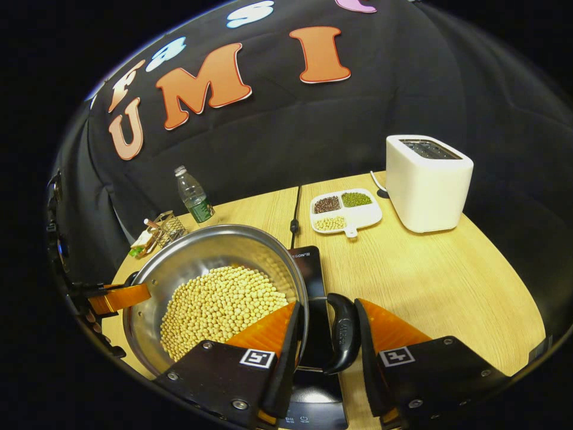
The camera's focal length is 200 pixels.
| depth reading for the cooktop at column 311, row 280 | 24cm |
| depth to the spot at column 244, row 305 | 20cm |
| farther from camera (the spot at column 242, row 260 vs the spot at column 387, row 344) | the spot at column 242, row 260 |
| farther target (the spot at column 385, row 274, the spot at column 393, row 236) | the spot at column 393, row 236 |
